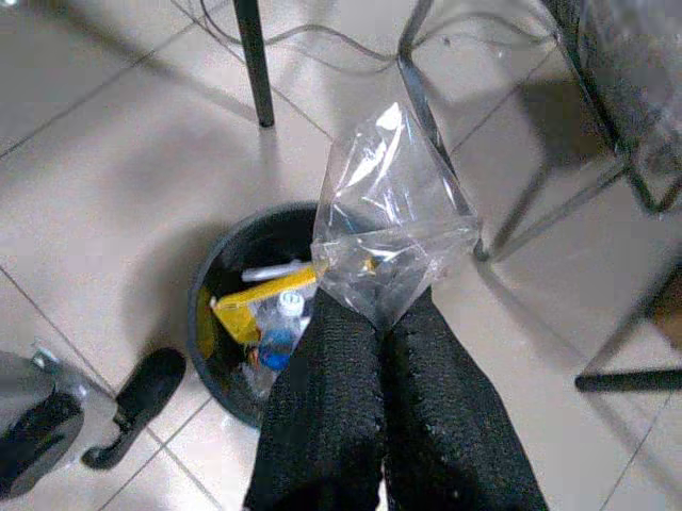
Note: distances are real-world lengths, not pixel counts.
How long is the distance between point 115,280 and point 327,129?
436 mm

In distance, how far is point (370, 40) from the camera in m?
0.843

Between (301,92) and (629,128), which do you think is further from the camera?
(301,92)

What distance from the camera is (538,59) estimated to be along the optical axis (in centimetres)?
87.2

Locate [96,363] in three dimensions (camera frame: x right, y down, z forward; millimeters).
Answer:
(-361, 163, 624)

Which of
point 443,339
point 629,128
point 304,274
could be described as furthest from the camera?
point 304,274

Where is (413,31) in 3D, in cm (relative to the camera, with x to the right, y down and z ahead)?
(12.7, -39.8, 77.1)

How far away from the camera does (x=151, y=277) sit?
67.5cm

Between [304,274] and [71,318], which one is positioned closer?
[304,274]

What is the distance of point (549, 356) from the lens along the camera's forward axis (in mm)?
708

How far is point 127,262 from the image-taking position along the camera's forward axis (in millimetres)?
677

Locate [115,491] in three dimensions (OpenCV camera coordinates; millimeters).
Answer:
(-319, 335, 598)

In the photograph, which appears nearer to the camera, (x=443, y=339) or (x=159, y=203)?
(x=443, y=339)

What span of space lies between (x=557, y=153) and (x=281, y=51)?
1.841 ft

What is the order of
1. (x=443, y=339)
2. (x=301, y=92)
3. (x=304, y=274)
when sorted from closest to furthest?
(x=443, y=339)
(x=304, y=274)
(x=301, y=92)

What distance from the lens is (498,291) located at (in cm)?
72.5

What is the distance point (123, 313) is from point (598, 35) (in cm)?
69.0

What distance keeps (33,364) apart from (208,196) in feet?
1.339

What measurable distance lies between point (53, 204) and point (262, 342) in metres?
0.445

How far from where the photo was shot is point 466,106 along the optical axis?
0.826 meters

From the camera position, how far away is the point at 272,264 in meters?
0.556

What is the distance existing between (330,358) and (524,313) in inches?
28.73

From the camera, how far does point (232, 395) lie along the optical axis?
1.502 feet
